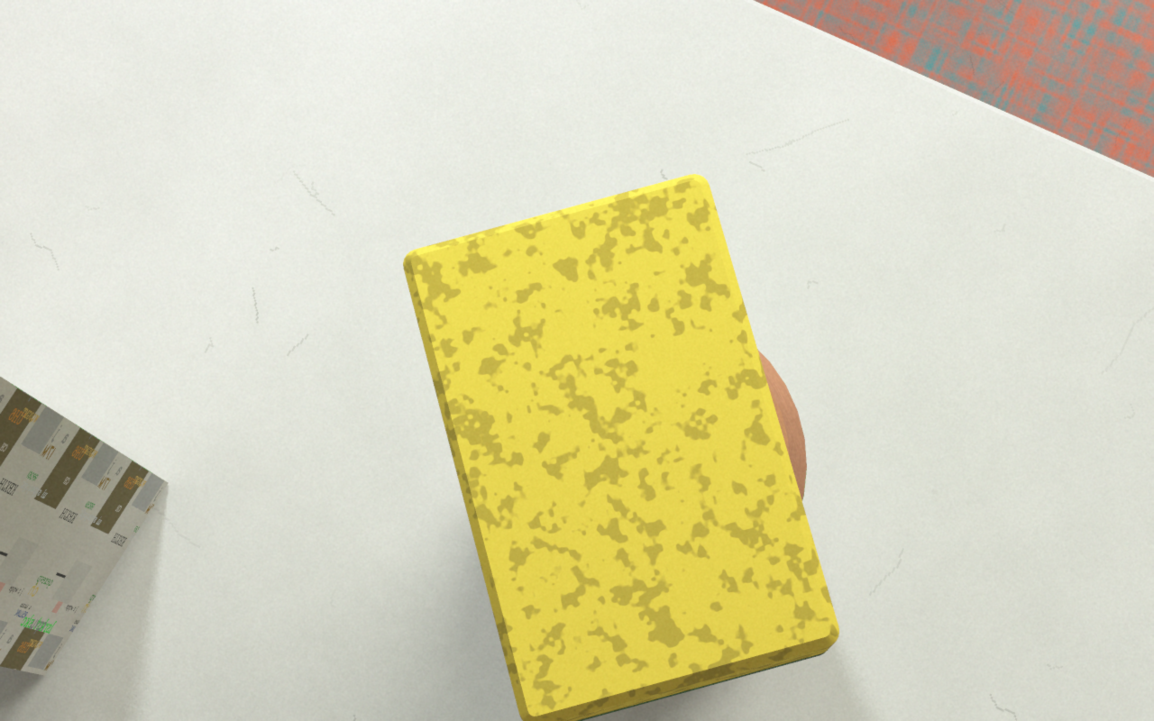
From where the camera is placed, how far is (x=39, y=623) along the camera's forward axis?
0.596m

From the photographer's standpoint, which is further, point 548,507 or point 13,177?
point 13,177

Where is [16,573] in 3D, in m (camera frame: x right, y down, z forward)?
(-0.143, 0.055, 0.557)

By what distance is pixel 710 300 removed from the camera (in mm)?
461

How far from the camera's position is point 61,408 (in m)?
0.643

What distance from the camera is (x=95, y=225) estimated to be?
65.3 centimetres

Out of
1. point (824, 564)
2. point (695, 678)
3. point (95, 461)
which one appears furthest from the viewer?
point (824, 564)

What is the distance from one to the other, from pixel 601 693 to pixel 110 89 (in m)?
0.302

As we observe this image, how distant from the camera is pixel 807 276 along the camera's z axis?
2.101 feet

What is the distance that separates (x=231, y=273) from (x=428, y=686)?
136 mm

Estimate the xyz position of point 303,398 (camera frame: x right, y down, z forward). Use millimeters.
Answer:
(-80, 11, 640)

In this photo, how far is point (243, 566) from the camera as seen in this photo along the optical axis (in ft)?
2.069

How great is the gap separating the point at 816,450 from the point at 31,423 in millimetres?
231

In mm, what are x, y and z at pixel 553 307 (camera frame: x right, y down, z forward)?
(-5, -11, 463)

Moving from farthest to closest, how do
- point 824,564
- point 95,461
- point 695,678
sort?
point 824,564 → point 95,461 → point 695,678

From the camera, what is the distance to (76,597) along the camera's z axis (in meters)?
0.613

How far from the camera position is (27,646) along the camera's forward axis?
1.960ft

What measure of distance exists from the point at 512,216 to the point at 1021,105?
2.411 feet

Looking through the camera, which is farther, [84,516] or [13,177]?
[13,177]

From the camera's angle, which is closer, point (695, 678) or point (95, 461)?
point (695, 678)

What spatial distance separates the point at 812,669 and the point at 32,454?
22.9cm

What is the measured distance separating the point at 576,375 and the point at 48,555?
18.5cm

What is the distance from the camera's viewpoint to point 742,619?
17.62 inches
